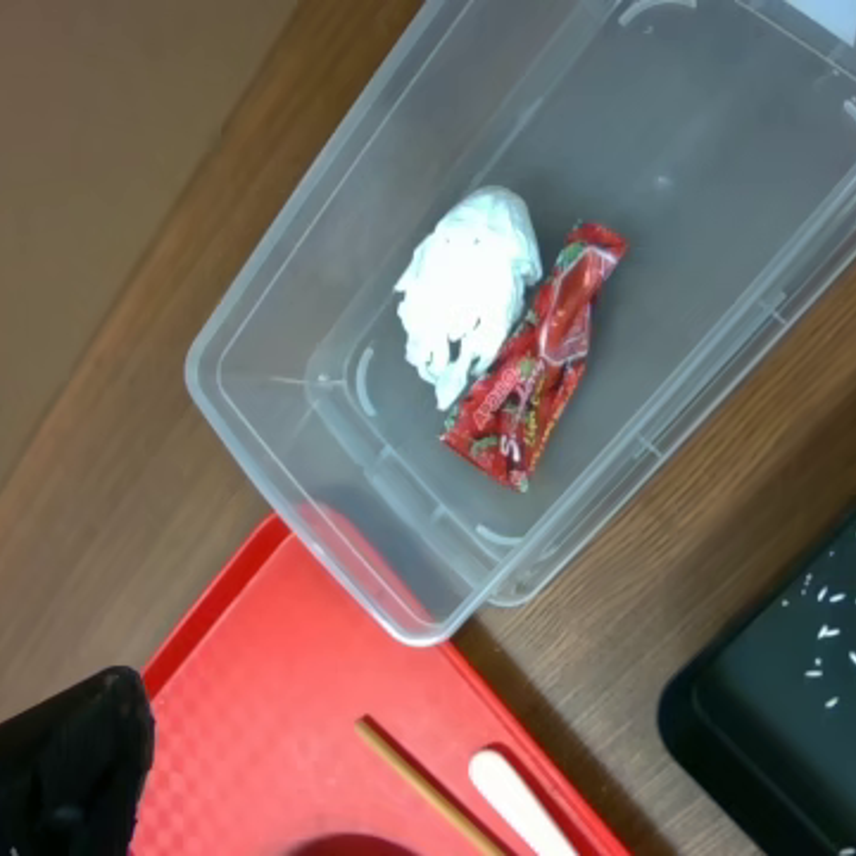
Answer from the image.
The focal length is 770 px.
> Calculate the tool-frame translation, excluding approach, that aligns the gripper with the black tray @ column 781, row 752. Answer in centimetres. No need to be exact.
The gripper should go 12 cm to the right and 21 cm down.
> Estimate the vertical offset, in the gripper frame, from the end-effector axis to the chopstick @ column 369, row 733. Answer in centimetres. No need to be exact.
For the arm to point straight at the chopstick @ column 369, row 733, its up/down shift in the gripper's frame is 26 cm down.
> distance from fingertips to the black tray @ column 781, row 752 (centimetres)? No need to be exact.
The gap is 31 cm.
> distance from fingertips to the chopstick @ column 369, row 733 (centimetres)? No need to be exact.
The gap is 37 cm.
